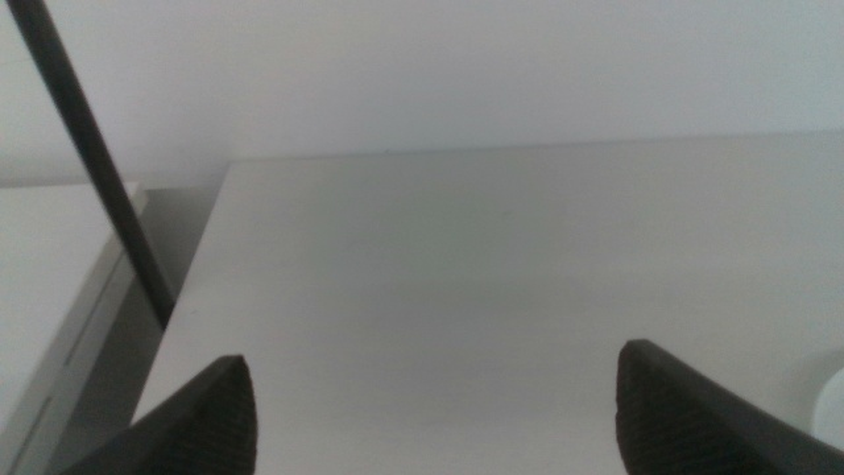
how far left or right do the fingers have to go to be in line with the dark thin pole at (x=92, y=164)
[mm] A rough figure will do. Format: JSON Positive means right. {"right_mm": -217}
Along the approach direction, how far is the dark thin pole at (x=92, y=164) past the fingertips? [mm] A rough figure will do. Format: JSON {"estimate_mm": 281}
